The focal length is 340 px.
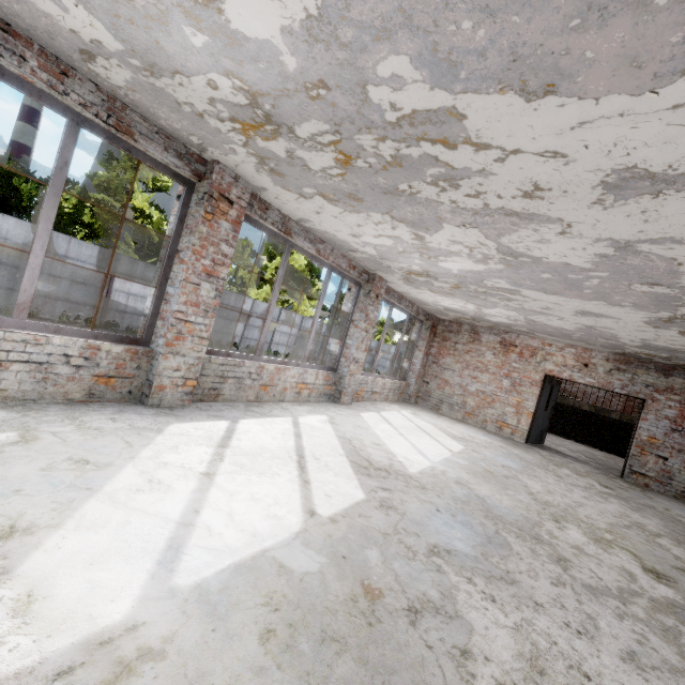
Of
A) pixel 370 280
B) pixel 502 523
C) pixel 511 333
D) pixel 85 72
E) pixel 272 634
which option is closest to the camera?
pixel 272 634

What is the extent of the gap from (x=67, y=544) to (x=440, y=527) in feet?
9.63

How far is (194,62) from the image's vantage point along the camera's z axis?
8.57ft

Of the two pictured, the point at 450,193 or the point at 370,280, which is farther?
the point at 370,280

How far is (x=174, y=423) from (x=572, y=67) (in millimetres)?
4556

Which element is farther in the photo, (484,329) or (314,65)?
(484,329)

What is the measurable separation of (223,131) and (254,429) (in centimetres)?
351

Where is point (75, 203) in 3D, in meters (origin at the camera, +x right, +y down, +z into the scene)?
(-13.94, -7.23, 17.88)

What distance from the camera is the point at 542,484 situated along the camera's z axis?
609 cm

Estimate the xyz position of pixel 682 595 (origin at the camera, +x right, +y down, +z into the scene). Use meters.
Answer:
(3.33, 2.48, 3.36)

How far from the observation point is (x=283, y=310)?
26.9 m

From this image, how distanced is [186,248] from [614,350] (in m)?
10.4

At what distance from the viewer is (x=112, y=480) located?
2.57 meters

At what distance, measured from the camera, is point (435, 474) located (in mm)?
4898

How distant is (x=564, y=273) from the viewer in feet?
15.4

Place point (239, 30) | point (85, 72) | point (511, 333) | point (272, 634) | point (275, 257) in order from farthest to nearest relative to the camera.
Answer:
point (275, 257) > point (511, 333) > point (85, 72) > point (239, 30) > point (272, 634)

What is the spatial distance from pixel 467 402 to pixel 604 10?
429 inches

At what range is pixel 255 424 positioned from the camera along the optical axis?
4.83 meters

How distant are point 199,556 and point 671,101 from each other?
3.68 m

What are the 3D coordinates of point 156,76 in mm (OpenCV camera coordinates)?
(-1583, -2268, 2920)

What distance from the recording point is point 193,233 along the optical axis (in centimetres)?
429

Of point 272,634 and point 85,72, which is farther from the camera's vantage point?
point 85,72

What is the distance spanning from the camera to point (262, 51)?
2312 millimetres
